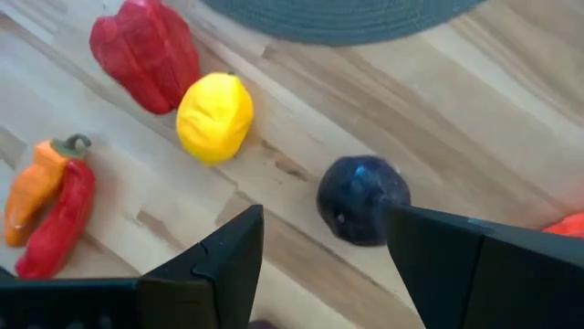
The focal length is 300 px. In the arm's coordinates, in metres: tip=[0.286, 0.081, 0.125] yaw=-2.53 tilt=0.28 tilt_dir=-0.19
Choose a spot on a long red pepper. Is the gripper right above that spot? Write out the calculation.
Long red pepper: pixel (53, 238)
Where the gripper would land: (341, 172)
Offset right in the picture: about -0.243 m
Offset up in the picture: about -0.068 m
Picture right, in the arm's axes = (cos(yaw), sin(yaw)) = (cos(-2.53), sin(-2.53)) = (-0.819, -0.574)
Picture up, in the arm's axes = (-sin(yaw), cos(yaw)) = (0.574, -0.819)
Move = offset right * picture right + offset up * picture up = -0.243 * (-0.819, -0.574) + (-0.068) * (0.574, -0.819) = (0.160, 0.195) m
Target = tip + move = (0.286, 0.081) + (0.160, 0.195) = (0.446, 0.276) m
Distance to move = sqrt(0.160^2 + 0.195^2) = 0.252 m
Lined up (within 0.02 m)? 0.252 >= 0.02, so no
